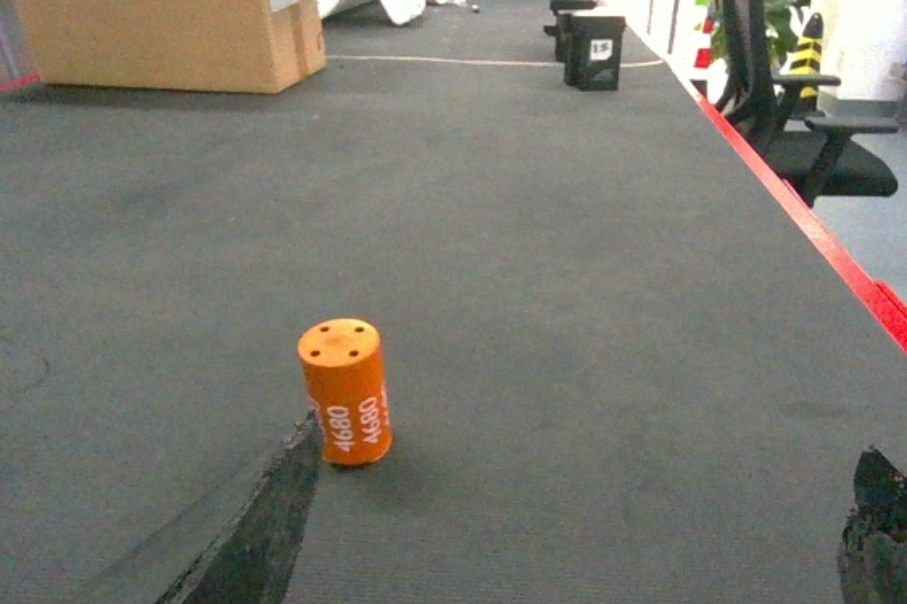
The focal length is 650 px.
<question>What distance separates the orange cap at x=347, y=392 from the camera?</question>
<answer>351 millimeters</answer>
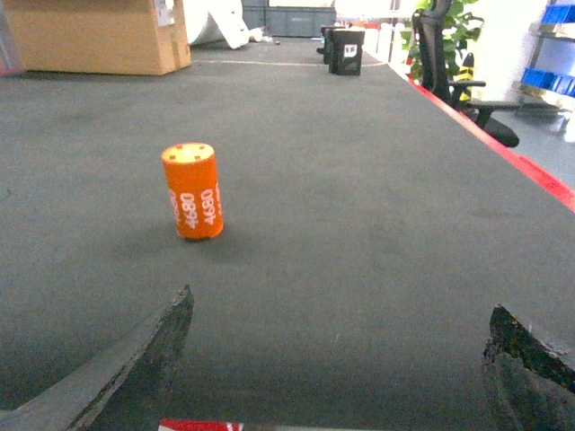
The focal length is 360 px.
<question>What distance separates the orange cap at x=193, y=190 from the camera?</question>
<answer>309 millimeters</answer>
